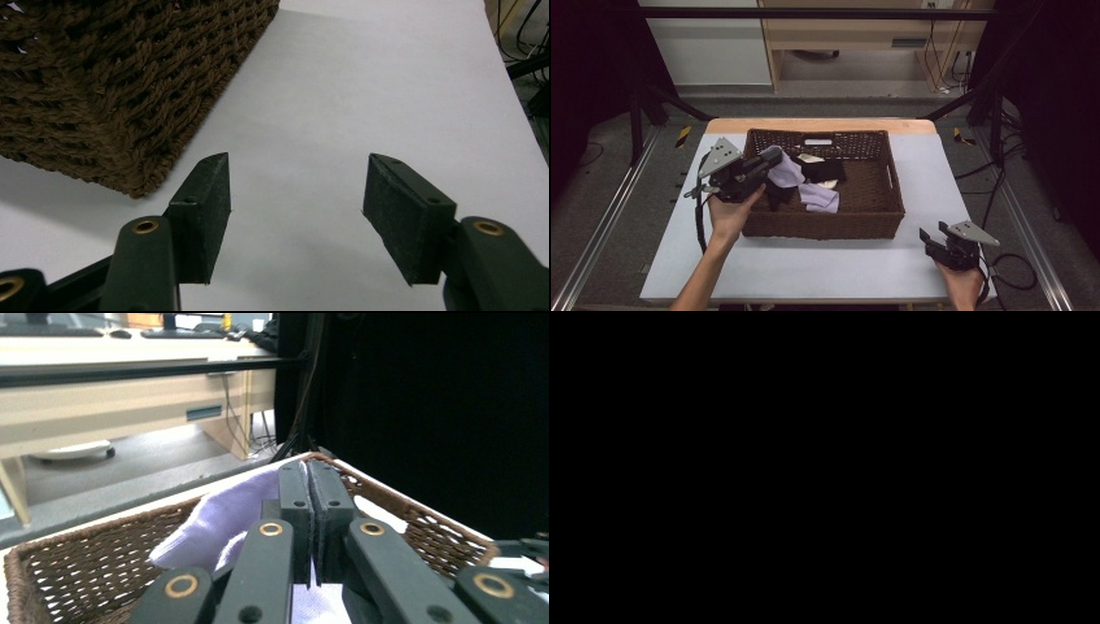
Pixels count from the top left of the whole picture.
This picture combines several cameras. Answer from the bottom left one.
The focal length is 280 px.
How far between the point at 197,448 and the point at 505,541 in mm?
1938

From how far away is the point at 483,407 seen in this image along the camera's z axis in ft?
3.527

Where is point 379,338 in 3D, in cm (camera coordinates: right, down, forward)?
(49.8, -62.5, 134.0)

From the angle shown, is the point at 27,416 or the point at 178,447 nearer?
the point at 27,416

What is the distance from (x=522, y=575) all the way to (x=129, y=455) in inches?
81.86

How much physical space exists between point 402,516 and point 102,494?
162.6 centimetres

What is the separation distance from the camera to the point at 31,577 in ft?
0.820

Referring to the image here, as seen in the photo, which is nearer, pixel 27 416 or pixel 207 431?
pixel 27 416

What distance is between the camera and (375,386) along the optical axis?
1.421m

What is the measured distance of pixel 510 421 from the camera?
1.023 meters

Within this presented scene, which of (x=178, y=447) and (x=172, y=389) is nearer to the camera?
(x=172, y=389)

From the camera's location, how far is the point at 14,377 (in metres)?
0.854

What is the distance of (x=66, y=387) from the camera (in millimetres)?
1192

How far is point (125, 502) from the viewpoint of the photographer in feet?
4.904

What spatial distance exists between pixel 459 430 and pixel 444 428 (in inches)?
2.41

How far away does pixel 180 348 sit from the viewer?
1.369 metres

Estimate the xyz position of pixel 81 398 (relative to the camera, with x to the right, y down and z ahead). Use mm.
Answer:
(-864, -315, 1241)
